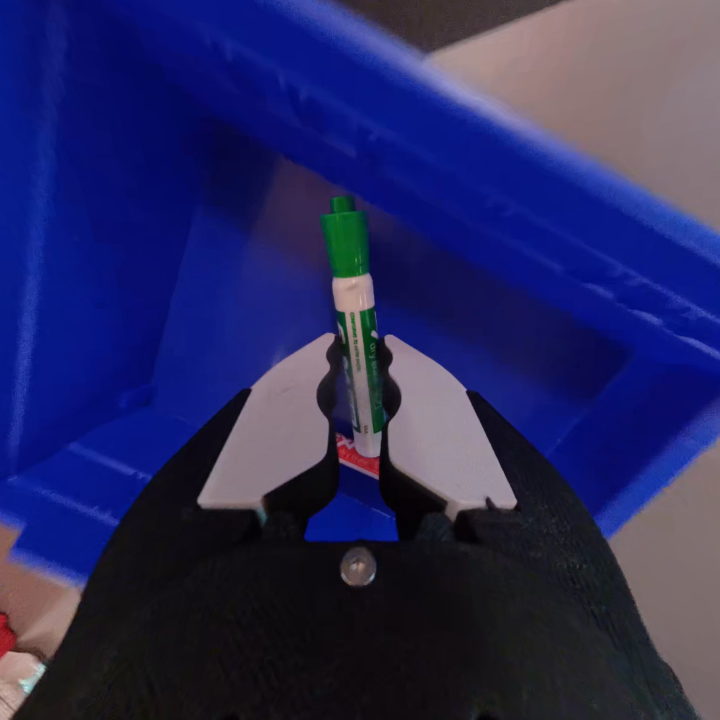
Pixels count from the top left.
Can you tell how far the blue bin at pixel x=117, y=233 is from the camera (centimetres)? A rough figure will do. 13 cm
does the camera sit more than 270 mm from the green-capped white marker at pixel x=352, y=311 no
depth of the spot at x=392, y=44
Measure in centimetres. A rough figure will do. 6 cm
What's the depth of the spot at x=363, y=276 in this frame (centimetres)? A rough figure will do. 12 cm
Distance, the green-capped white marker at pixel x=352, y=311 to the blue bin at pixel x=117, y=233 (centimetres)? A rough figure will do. 11 cm
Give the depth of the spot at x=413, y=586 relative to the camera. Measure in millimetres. 47 mm
